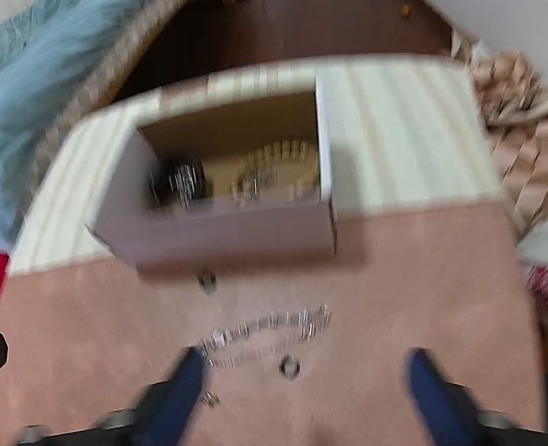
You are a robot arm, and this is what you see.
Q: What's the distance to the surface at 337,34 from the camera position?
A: 133.4 centimetres
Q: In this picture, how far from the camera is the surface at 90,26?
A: 59.7 centimetres
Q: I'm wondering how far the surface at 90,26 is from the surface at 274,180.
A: 68.9 centimetres
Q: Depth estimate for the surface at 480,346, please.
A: 18.2 centimetres
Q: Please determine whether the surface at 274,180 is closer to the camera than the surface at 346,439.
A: no
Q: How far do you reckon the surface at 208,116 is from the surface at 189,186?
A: 6.7 centimetres
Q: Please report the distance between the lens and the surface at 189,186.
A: 30.2 centimetres
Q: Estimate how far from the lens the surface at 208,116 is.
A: 28.6 centimetres
